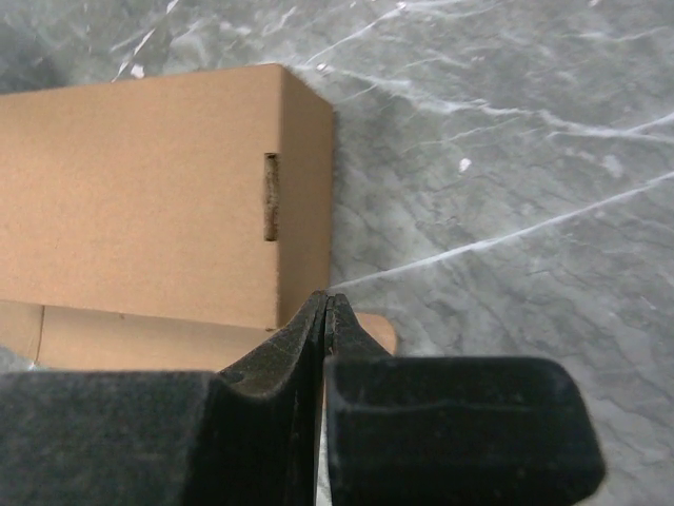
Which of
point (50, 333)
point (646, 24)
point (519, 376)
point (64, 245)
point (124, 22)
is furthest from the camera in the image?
point (50, 333)

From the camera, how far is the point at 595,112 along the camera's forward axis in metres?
0.16

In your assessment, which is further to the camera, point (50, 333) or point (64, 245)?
point (50, 333)

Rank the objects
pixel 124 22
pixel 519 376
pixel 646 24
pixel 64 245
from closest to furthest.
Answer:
1. pixel 519 376
2. pixel 646 24
3. pixel 64 245
4. pixel 124 22

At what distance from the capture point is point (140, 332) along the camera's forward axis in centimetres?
22.4

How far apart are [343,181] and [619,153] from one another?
0.359 ft

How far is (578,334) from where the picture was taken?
0.16m

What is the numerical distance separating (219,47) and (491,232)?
0.516 ft

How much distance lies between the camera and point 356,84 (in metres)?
0.18

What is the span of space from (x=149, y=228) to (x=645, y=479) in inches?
8.36

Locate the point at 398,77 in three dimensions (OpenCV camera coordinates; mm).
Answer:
(23, -74, 178)

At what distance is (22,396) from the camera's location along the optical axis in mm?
35

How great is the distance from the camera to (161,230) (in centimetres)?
15.6

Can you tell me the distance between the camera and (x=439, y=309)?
177mm

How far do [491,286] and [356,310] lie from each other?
59 mm

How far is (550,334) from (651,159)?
0.07 meters

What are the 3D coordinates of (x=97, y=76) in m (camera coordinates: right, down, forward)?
(-0.138, -0.097, 0.228)

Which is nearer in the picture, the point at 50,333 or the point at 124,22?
the point at 124,22

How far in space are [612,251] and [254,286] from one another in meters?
0.14

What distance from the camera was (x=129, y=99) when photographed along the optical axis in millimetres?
158

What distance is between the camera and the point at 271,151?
0.14 meters

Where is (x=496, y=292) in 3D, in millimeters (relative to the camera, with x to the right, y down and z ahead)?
(62, 17, 170)

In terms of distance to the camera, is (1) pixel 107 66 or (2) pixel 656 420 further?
(1) pixel 107 66
